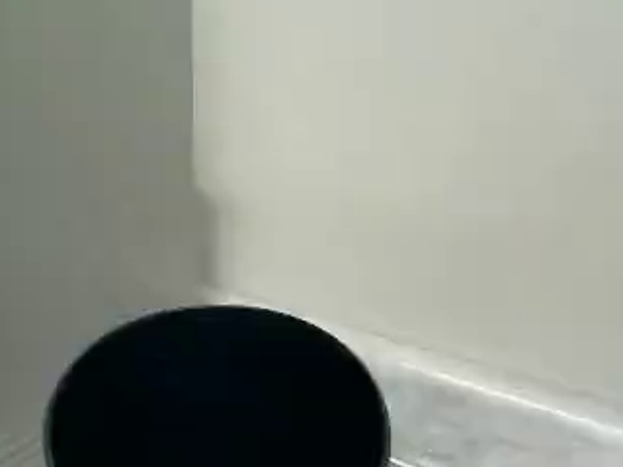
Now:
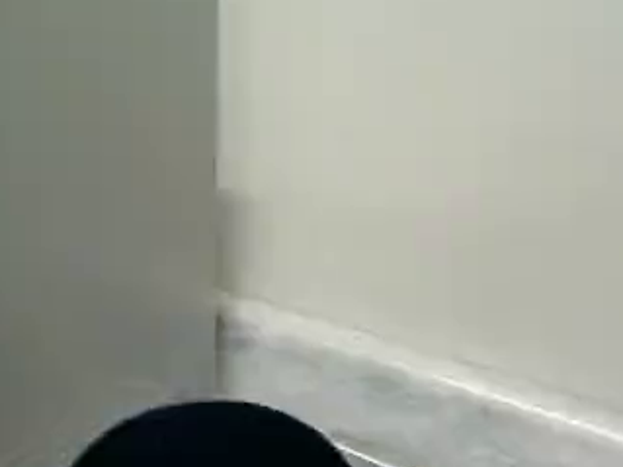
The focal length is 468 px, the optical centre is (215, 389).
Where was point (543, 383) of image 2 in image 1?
[494, 366]
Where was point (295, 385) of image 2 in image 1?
hidden
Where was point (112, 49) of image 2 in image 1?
[93, 68]
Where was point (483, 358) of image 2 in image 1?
[440, 344]
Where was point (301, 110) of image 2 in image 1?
[271, 117]
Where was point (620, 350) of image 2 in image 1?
[558, 334]
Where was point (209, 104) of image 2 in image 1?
[184, 114]
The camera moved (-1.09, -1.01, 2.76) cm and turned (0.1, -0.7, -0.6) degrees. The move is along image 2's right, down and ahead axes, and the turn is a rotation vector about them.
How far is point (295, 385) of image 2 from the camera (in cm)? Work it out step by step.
Same point in image 1: hidden, so can't triangulate
Estimated depth ~ 39.1 cm
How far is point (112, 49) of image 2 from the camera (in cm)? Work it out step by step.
Same point in image 1: (93, 68)
Lens distortion: small
Corrected for the turn = (93, 68) rotated by (-0.1, 0.7, 0.6) degrees = (103, 69)
Shift in y = 69 - 49 = 20 px
Pixels from centre = 69 - 389 = -320 px
Depth = (focal length * move down - pixels from centre * move ahead) / shift = (468 * (-1.01) - (-320) * 2.76) / 20 = (-472.68 - (-883.2)) / 20 = 410.52 / 20 = 20.5 cm
